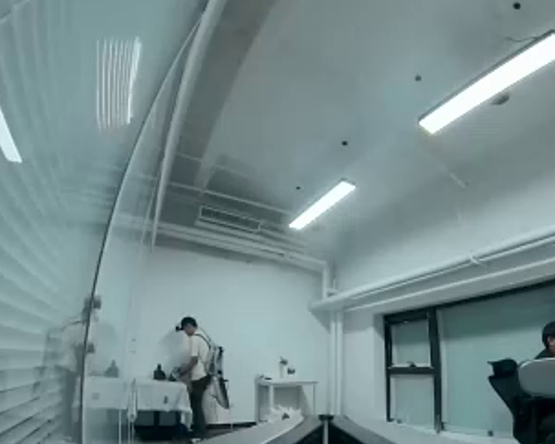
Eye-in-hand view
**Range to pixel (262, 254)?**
4.59 metres.

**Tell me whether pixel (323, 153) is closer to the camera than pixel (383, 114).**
Nope.

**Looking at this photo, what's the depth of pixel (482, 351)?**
2.57 metres.

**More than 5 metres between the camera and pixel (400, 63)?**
Nope.

